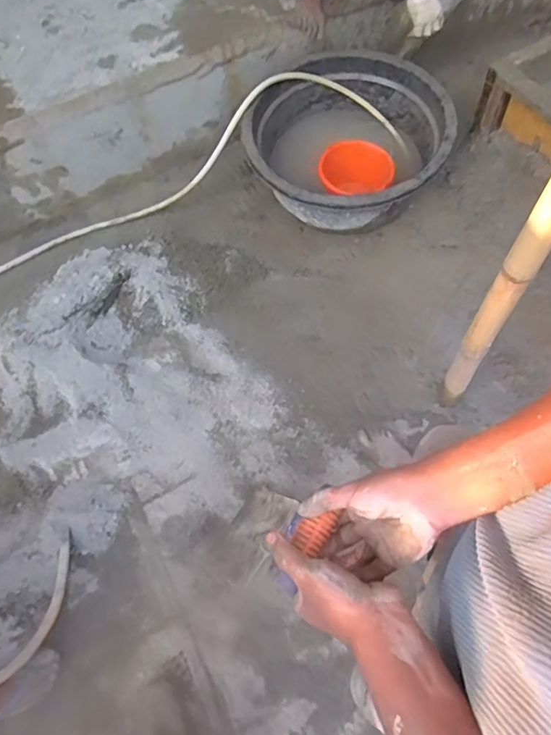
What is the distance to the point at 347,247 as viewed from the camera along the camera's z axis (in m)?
1.744

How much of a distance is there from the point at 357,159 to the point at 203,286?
25.14 inches

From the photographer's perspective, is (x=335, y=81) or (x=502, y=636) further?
(x=335, y=81)

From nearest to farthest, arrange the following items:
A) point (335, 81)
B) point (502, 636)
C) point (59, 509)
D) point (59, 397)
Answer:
point (502, 636) < point (59, 509) < point (59, 397) < point (335, 81)

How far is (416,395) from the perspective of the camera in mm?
1563

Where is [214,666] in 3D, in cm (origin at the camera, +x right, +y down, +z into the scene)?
(-15.1, 74.5, 137.7)

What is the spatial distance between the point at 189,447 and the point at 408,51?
157.1cm

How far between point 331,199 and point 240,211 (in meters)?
0.512

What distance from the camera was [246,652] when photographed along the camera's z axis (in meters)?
1.383

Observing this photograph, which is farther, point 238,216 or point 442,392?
point 238,216

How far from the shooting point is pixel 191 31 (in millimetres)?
1608

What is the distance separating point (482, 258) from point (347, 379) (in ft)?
1.966

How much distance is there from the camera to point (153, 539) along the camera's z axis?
1481 mm

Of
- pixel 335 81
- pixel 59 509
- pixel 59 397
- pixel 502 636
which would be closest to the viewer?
pixel 502 636

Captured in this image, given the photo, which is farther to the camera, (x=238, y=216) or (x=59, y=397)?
(x=238, y=216)

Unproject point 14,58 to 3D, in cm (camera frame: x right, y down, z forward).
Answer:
(-80.1, -95.0, 158.0)

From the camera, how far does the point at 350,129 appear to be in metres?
1.870

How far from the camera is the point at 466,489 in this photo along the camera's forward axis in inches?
18.30

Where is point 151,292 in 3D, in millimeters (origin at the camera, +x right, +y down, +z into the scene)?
(-397, -243, 1690)

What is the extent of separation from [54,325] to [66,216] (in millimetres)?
496

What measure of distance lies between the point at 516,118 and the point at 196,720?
1888 mm

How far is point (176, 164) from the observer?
1.873 meters

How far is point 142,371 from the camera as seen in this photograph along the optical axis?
161.0cm
